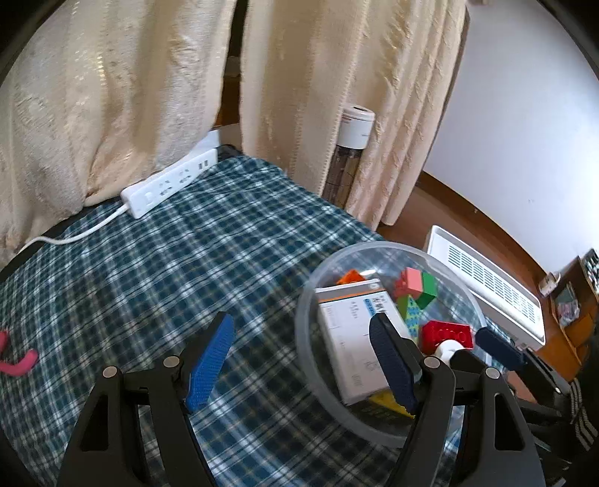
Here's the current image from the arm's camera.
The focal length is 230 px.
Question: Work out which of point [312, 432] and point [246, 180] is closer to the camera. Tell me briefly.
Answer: Checking point [312, 432] against point [246, 180], the one with less depth is point [312, 432].

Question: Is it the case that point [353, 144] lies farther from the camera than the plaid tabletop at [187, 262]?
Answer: Yes.

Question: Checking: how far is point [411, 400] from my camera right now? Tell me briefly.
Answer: The z-distance from the camera to point [411, 400] is 6.0cm.

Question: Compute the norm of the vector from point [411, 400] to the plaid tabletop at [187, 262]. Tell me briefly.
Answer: The actual distance between point [411, 400] and the plaid tabletop at [187, 262] is close to 25.3cm.

